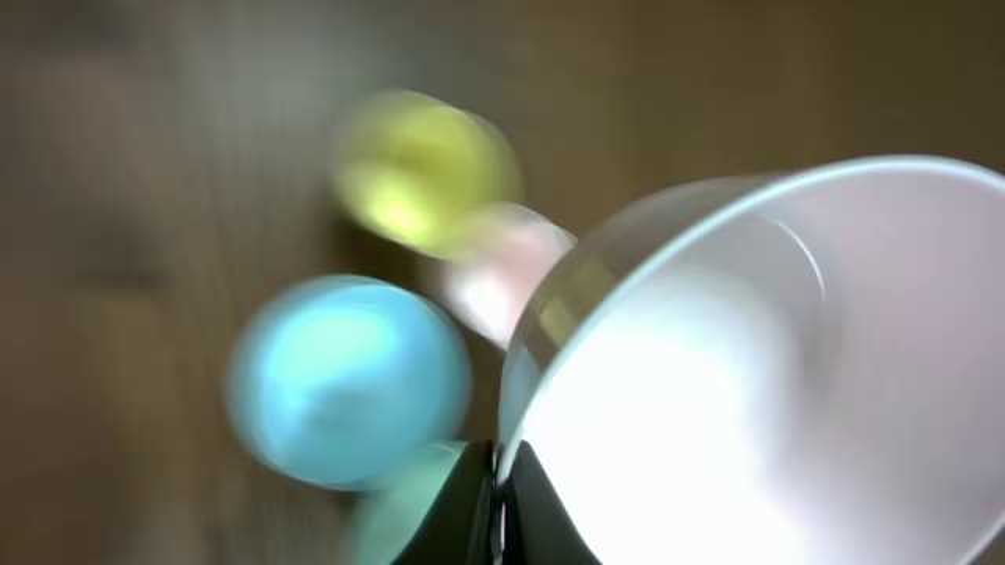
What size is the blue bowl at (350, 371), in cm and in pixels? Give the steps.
Physical size ~ 14.4 cm
Opposite edges: (247, 445), (442, 313)
Apparent size = sqrt((442 - 247)**2 + (445 - 313)**2) = 235 px
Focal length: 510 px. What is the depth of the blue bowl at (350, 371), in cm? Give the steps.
Depth = focal length * physical size / apparent size = 510 * 14.4 / 235 = 31.3 cm
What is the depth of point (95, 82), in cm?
26.3
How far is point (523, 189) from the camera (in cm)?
38.0
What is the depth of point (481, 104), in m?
0.360
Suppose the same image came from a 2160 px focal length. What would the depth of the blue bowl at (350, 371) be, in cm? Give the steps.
Depth = focal length * physical size / apparent size = 2160 * 14.4 / 235 = 132.4 cm
